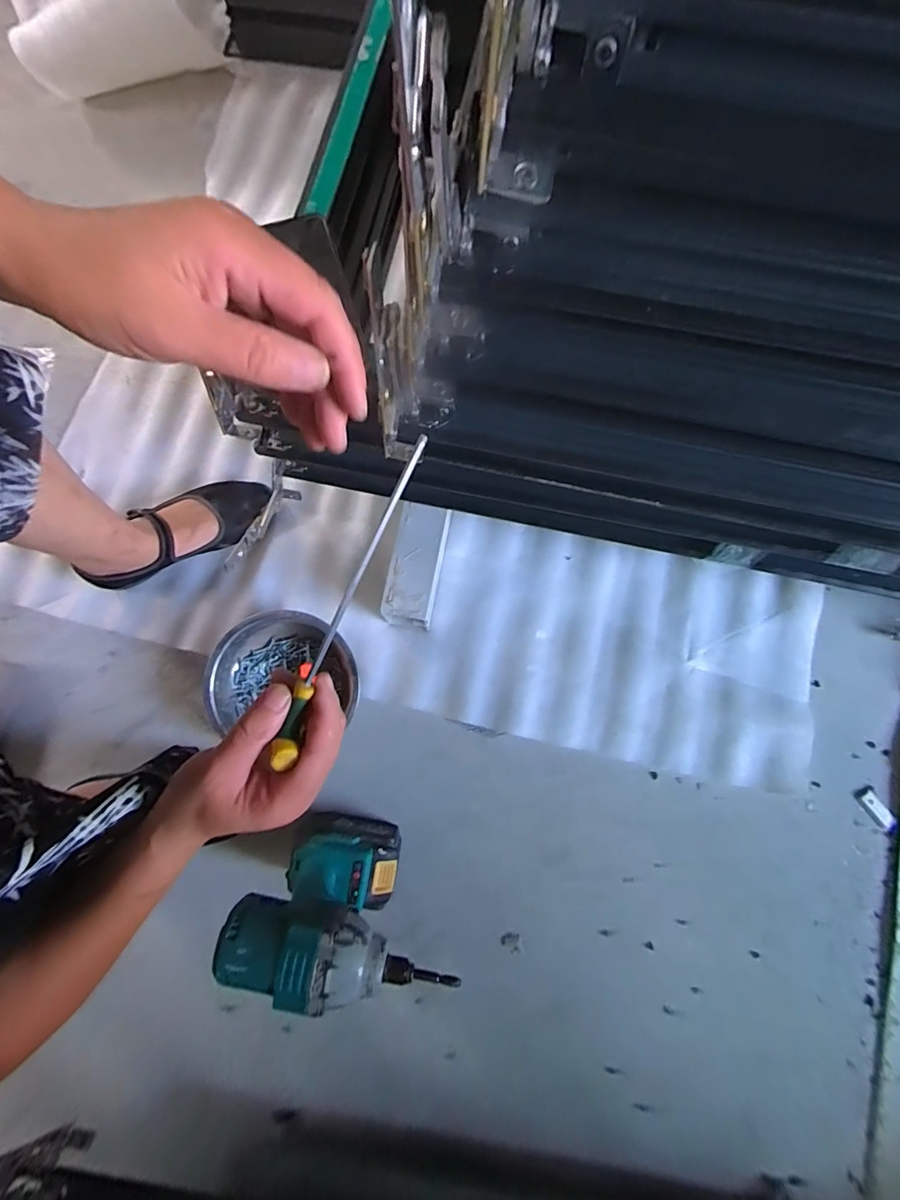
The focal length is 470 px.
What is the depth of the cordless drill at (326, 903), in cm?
45.6
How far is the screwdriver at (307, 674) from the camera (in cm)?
26.4
